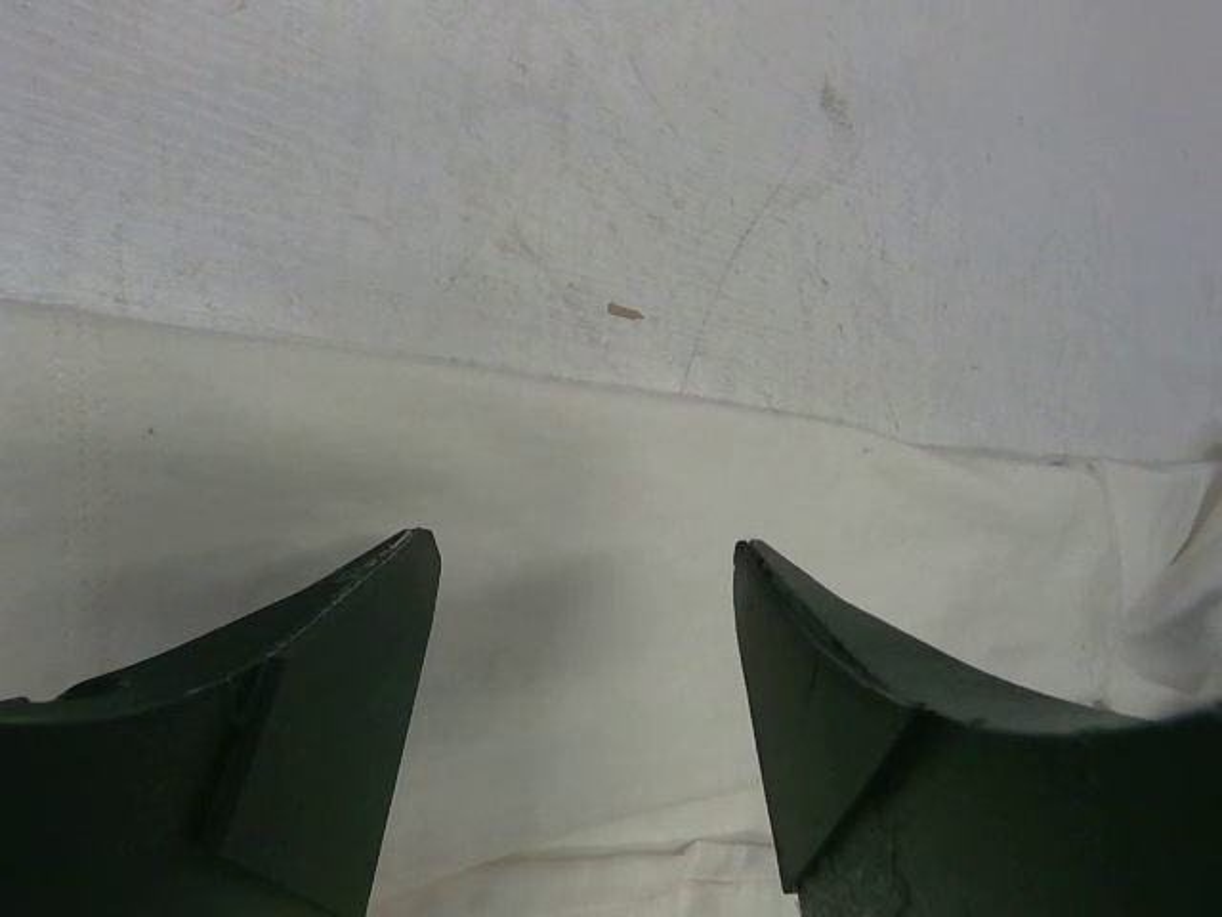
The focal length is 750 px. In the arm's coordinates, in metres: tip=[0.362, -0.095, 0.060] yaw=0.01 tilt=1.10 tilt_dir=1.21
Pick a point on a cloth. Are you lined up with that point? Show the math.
Cloth: pixel (193, 472)
Going straight down, the gripper lands at: (486, 549)
Gap right in the picture ≈ -0.065 m
Gap up in the picture ≈ 0.015 m
Picture right, in the arm's axes = (cos(yaw), sin(yaw)) = (cos(0.01), sin(0.01)) = (1.000, 0.010)
Picture up, in the arm's axes = (-sin(yaw), cos(yaw)) = (-0.010, 1.000)
Move = gap right × picture right + gap up × picture up = -0.065 × (1.000, 0.010) + 0.015 × (-0.010, 1.000) = (-0.065, 0.014) m
New position = tip + move = (0.362, -0.095) + (-0.065, 0.014) = (0.297, -0.081) m
Length of the move = √((-0.065)² + 0.014²) = 0.066 m
Lined up (within 0.02 m)? 0.066 ≥ 0.02, so no
